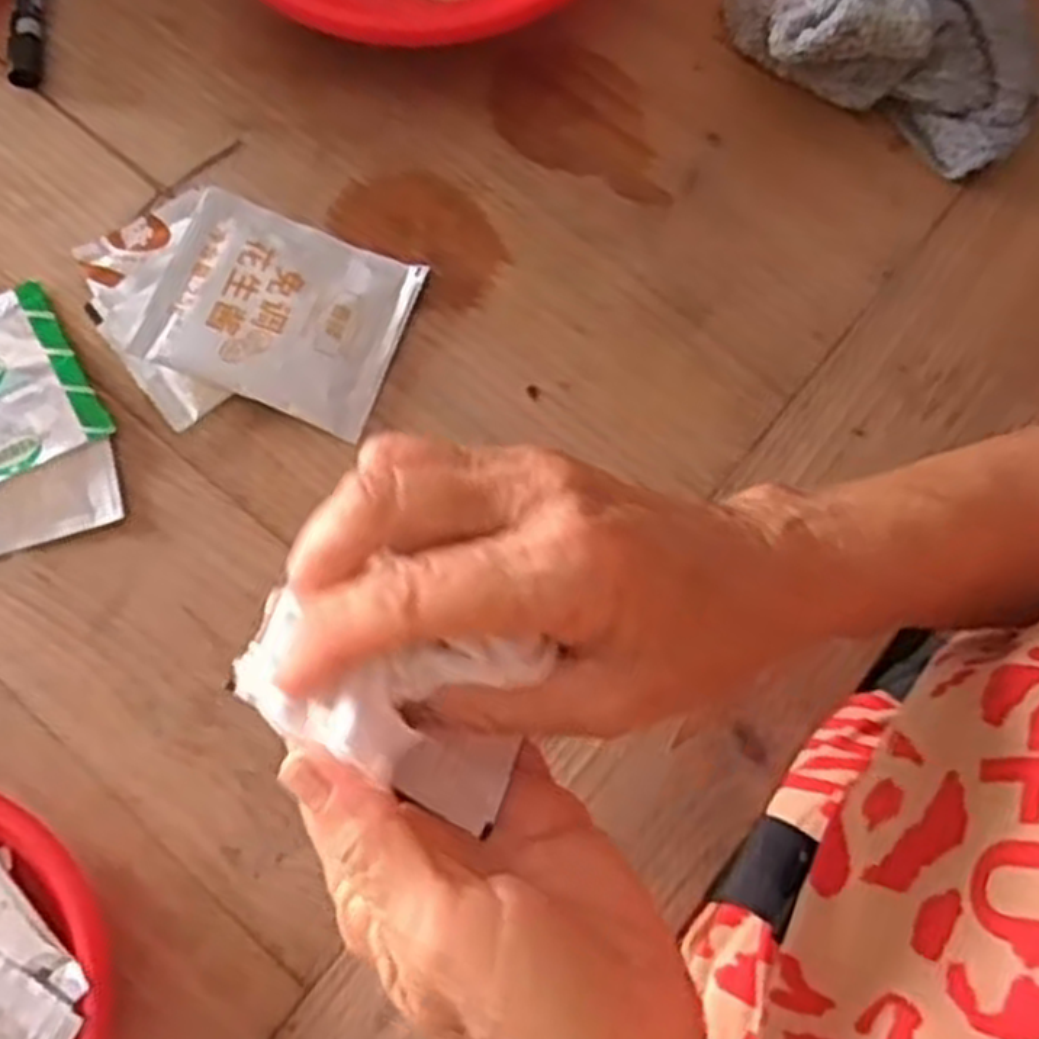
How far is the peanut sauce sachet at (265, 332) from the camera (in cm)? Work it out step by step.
Endpoints: (166, 266), (393, 358)
Physical span ≈ 9.7 cm
Span in the image = √((393 − 166)² + (358 − 266)²) = 245 px
Focal length ≈ 1130 px
Depth = focal length × physical span / span in the image = 1130 × 9.7 / 245 = 44.7 cm
